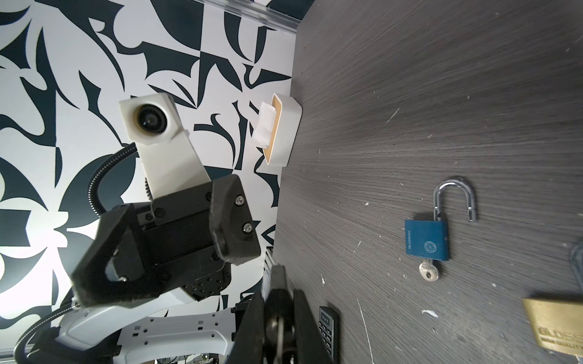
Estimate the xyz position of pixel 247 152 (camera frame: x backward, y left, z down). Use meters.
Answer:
(-0.713, 0.109, -0.106)

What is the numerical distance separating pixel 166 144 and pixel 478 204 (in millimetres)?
263

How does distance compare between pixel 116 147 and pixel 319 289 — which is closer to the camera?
pixel 319 289

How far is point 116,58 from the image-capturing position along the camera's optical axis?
22.41 inches

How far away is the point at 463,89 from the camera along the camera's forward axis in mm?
193

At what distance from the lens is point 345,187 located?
1.142ft

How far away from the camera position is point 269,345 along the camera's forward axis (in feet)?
0.21

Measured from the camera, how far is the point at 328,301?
0.37 metres

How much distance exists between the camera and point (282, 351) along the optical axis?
0.202ft

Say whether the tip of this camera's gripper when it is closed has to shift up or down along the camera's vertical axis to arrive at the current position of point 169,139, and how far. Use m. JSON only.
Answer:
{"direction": "up", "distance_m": 0.083}

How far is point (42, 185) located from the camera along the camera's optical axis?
54.6cm

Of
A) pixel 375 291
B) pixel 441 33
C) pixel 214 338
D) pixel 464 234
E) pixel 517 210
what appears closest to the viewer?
pixel 517 210

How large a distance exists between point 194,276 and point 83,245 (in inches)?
26.07

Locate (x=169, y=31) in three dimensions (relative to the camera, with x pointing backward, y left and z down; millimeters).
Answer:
(-603, 320, -425)

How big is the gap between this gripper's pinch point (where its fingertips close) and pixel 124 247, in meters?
0.11

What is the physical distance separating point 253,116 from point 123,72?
380 millimetres

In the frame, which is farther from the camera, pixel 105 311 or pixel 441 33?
pixel 105 311

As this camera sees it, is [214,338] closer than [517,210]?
No

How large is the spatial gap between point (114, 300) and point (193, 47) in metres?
0.71

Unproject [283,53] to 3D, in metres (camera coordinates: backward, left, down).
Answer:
(-0.713, -0.017, -0.430)

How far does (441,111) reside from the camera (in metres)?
0.21

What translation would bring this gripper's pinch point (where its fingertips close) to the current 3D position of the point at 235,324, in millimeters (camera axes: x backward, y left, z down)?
(-309, 83, 208)

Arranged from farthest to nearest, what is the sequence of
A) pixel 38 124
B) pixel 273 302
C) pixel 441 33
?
pixel 38 124 → pixel 441 33 → pixel 273 302

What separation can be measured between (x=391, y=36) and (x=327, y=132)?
175 millimetres

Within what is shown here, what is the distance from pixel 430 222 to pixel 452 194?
1.24 inches

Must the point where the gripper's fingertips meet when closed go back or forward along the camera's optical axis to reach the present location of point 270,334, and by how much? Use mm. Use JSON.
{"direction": "back", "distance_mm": 27}

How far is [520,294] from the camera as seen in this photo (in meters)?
0.15
